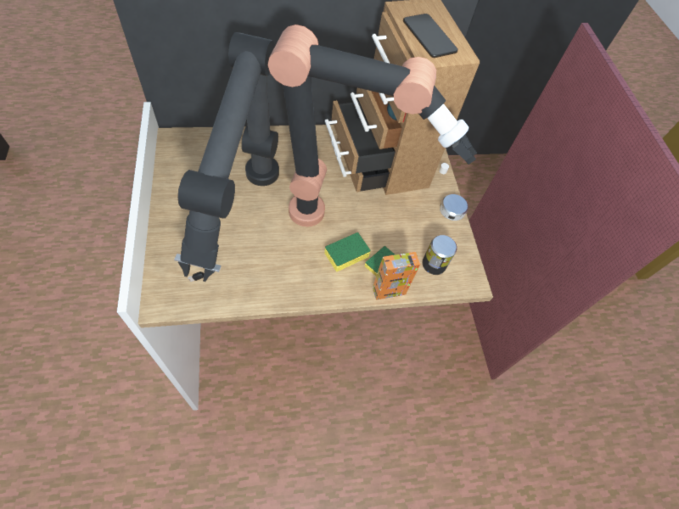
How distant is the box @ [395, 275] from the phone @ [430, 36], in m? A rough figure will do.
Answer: 0.6
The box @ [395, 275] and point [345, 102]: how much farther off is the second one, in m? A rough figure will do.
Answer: 0.4
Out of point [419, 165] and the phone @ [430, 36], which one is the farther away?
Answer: point [419, 165]
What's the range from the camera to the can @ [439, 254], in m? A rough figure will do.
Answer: 1.3
